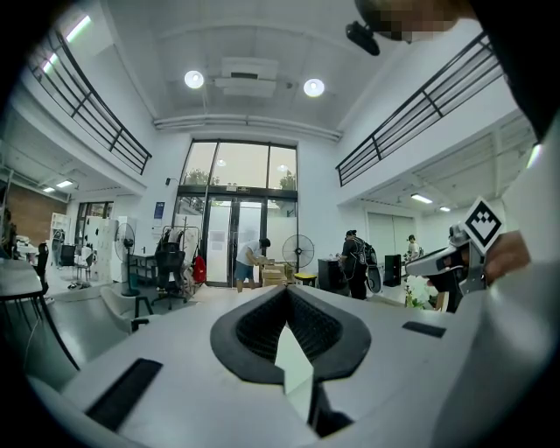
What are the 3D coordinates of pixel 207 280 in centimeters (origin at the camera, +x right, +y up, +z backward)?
(-192.4, -149.0, -292.6)

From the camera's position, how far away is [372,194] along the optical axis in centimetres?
330.9

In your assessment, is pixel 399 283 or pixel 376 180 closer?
pixel 376 180

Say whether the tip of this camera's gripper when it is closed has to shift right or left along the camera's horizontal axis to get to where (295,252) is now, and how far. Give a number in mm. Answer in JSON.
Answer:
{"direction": "right", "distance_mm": 276}

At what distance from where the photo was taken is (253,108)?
3.454 m

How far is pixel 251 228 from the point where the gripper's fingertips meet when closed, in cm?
339.3

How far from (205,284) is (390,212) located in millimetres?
6523

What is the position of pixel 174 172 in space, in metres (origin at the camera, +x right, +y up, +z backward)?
(-3.006, 1.355, -2.910)

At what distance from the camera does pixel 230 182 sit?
3.479 metres

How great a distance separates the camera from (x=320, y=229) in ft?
11.562

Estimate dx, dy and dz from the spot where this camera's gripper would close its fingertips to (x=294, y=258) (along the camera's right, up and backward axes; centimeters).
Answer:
(25.7, -85.2, -307.0)

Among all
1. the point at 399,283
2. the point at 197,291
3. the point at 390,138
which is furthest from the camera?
the point at 399,283

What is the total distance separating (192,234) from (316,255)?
3.159 metres

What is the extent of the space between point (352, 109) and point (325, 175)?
2142 mm

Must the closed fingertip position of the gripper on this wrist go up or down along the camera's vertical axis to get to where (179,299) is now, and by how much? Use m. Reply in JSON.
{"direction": "down", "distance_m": 1.436}

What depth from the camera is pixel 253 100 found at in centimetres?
328.5

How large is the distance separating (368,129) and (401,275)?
4362 mm

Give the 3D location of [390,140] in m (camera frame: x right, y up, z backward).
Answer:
(2.168, 1.655, -1.985)

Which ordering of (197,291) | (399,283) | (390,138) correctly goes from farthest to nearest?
(399,283) > (197,291) > (390,138)

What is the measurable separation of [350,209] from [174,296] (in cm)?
493.9

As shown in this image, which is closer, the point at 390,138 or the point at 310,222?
the point at 390,138

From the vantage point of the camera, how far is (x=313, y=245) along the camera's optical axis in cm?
322.8

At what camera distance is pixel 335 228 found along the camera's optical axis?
3.600 m

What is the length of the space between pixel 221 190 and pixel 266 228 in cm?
159.7

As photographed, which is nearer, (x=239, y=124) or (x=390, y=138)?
(x=390, y=138)

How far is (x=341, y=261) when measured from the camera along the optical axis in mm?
2275

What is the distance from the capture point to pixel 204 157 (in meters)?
3.466
